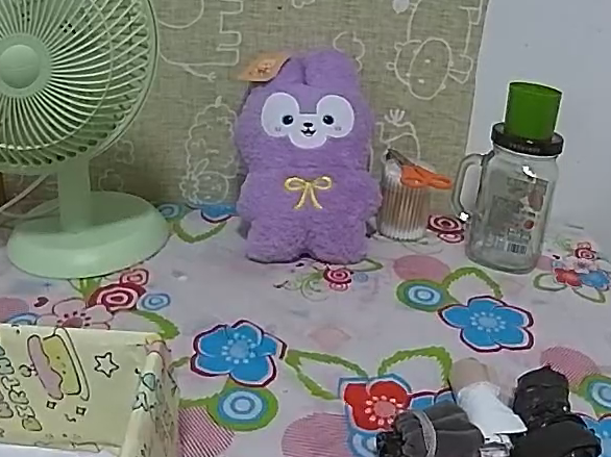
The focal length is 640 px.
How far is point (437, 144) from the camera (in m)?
0.722
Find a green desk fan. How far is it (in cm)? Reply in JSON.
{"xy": [31, 42], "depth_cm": 40.2}
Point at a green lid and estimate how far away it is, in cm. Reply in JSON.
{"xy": [530, 111], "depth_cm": 57.7}
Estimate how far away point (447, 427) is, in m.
0.380
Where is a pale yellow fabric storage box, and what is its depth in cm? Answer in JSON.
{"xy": [20, 384], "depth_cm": 32.3}
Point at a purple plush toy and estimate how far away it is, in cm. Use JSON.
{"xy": [310, 197], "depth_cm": 59.3}
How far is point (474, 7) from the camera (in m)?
0.648
